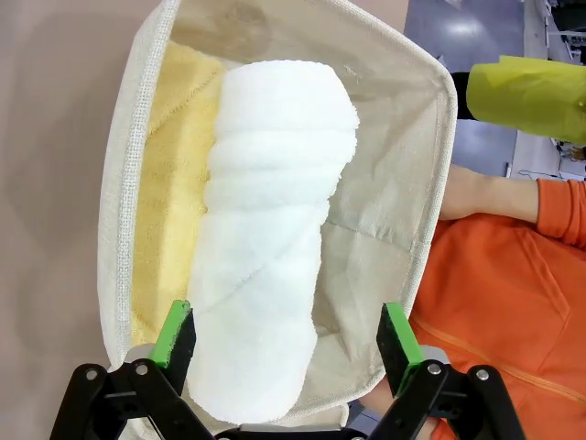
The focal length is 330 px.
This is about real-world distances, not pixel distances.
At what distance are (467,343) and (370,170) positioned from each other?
323mm

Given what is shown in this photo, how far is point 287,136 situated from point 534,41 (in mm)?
3399

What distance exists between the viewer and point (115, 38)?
0.210 metres

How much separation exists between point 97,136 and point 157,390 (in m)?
0.222

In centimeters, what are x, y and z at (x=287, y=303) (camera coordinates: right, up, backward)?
(-0.4, -4.2, -18.1)

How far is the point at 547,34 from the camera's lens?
226.8 centimetres

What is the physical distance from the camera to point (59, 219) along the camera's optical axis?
22.2 cm

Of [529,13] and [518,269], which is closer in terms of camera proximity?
[518,269]

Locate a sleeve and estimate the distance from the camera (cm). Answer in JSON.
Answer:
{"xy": [563, 211], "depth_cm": 38.3}

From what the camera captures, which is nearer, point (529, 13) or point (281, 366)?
point (281, 366)

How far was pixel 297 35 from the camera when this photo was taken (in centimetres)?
20.9

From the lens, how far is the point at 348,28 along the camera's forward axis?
18.7 cm

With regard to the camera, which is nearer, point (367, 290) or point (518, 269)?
point (367, 290)

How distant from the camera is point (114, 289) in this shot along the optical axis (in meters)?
0.140

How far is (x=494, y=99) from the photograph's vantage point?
119.9cm

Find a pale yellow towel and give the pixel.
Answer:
[173, 182]

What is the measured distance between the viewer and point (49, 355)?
23.3 centimetres

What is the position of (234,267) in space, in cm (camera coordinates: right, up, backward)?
(-3.2, -2.1, -17.5)

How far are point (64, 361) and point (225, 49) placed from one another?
12.49 inches

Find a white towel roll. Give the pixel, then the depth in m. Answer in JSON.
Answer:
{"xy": [266, 276], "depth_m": 0.176}
